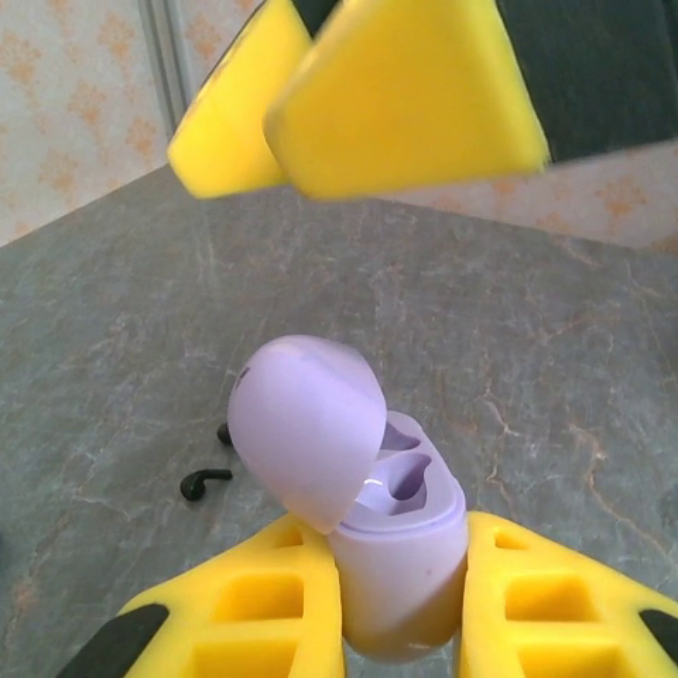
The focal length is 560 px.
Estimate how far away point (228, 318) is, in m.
0.50
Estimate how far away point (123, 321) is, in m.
0.49
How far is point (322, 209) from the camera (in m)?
0.68
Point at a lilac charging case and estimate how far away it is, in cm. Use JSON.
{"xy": [349, 465], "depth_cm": 6.9}
